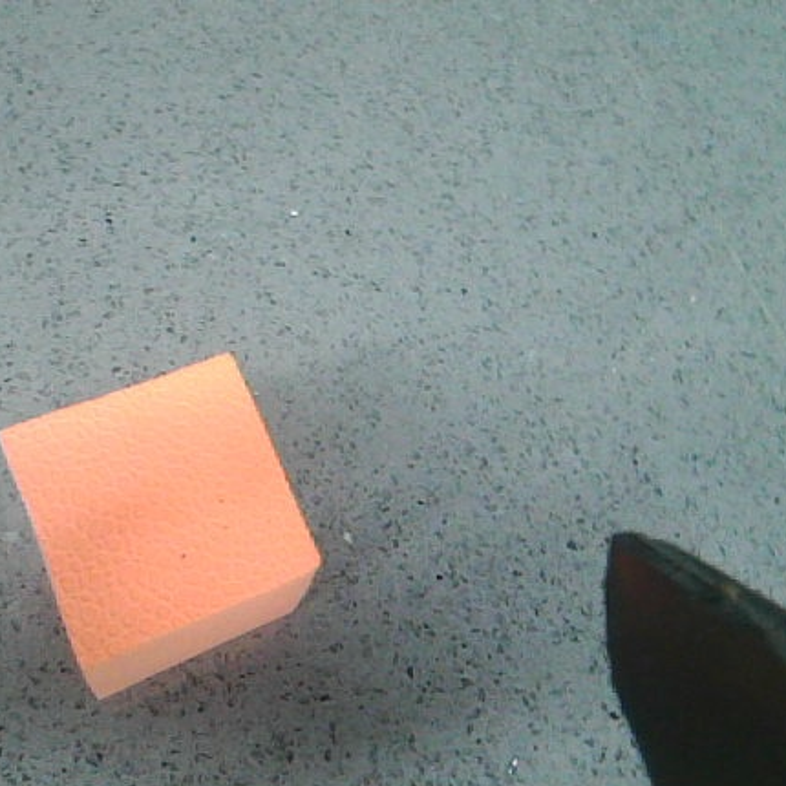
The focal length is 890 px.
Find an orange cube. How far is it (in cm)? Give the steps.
Pixel: (169, 525)
Edge pixels: (46, 566), (282, 472)
Size in the image = sqrt((282 - 46)^2 + (566 - 472)^2) = 254 px
Physical size ≈ 5.8 cm
Distance from the camera = focal length * physical size / size in the image = 890 * 5.8 / 254 = 20.3 cm
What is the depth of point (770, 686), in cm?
7.3
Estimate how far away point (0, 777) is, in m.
0.24
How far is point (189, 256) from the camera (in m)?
0.31
